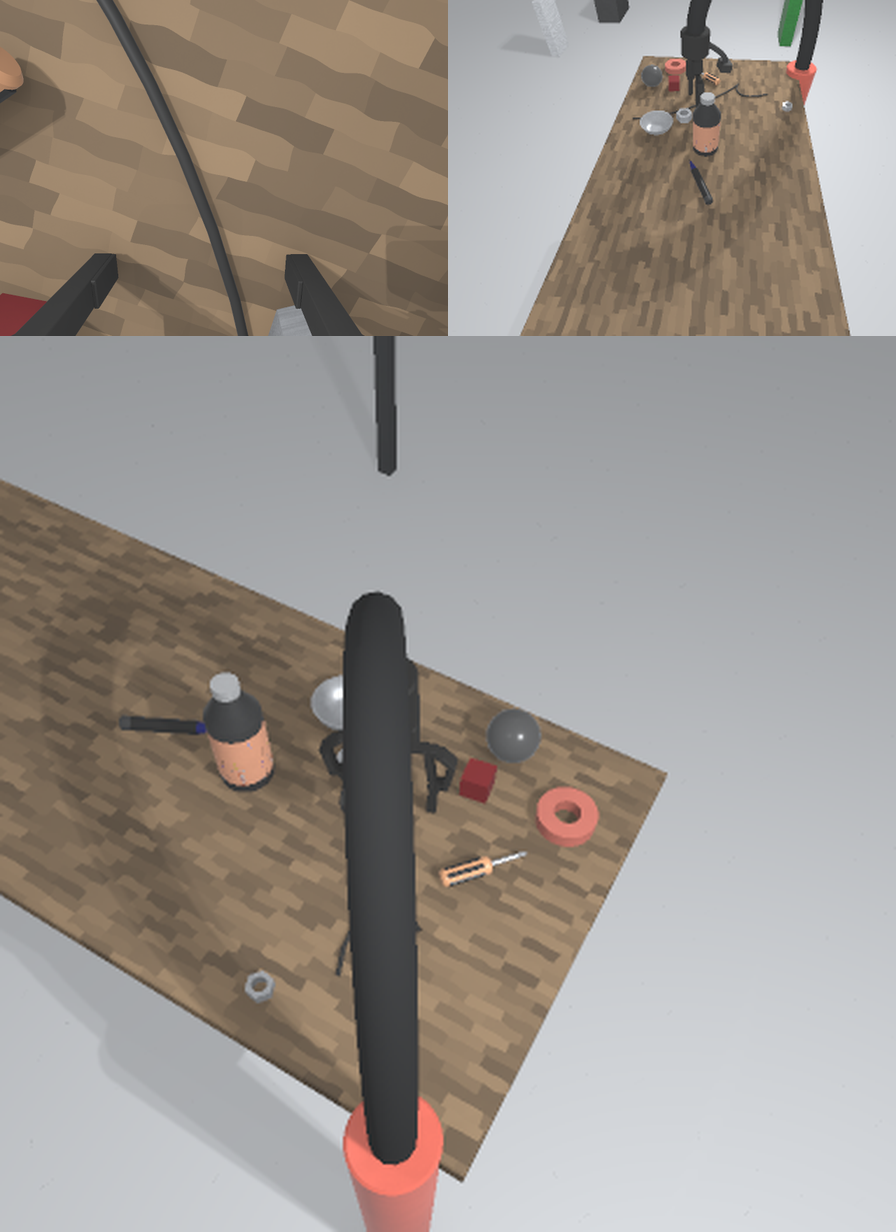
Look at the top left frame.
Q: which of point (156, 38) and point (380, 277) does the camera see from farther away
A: point (380, 277)
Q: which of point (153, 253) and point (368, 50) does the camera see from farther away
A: point (153, 253)
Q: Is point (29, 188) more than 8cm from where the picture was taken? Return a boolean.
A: true
